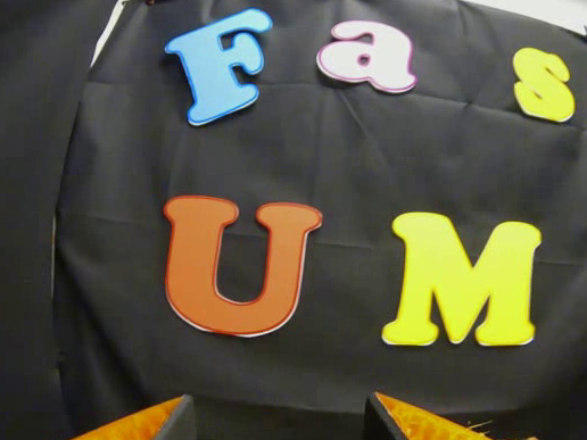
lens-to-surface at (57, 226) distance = 65.7cm
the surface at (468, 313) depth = 59.9cm
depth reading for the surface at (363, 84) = 70.3cm
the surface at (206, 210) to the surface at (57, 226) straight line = 34.1cm
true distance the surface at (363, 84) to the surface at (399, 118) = 11.6cm
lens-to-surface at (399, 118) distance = 67.8cm
